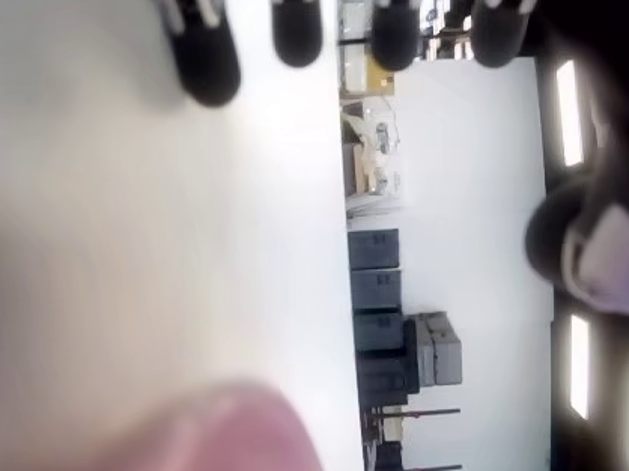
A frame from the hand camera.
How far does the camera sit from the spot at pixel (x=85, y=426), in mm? 96 mm
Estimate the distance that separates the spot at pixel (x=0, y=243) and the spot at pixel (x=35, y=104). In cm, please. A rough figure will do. 2 cm
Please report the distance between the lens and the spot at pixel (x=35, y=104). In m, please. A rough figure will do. 0.09 m
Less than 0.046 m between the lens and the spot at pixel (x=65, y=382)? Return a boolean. false
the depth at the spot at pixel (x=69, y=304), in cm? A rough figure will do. 9 cm
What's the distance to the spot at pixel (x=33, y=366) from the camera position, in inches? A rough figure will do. 3 in
